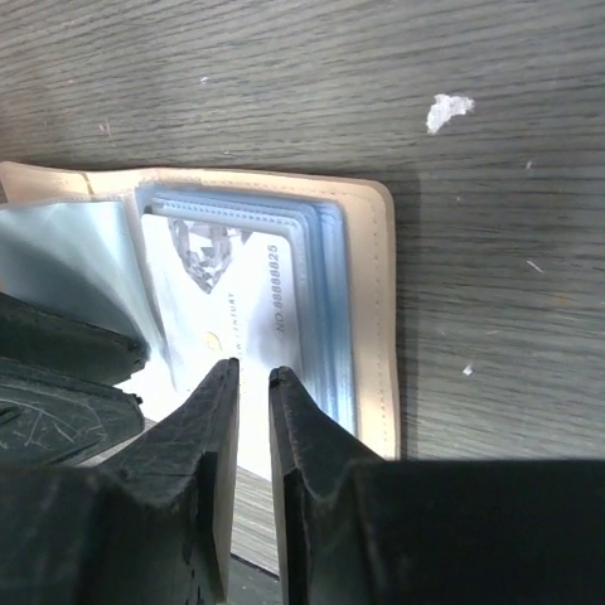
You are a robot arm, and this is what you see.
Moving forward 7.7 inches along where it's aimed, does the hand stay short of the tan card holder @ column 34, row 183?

No.

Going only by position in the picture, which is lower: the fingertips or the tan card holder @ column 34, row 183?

The fingertips.

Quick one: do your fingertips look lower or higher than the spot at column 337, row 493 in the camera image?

Higher.

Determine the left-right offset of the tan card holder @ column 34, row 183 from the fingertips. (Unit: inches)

3.1 inches left.

